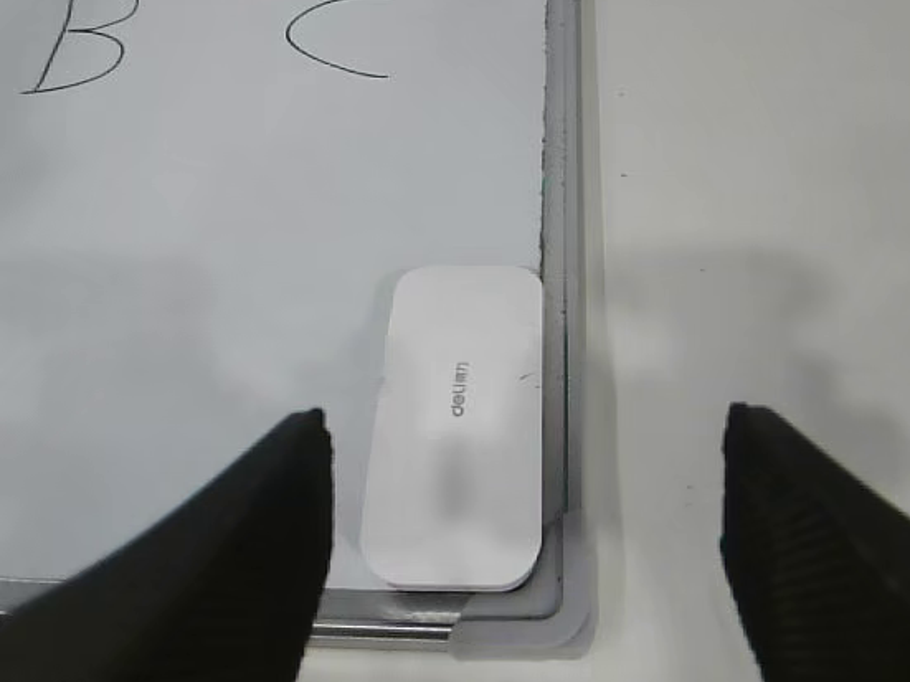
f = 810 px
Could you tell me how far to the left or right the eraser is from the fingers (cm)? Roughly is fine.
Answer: 2 left
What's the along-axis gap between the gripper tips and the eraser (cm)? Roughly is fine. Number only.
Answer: 15
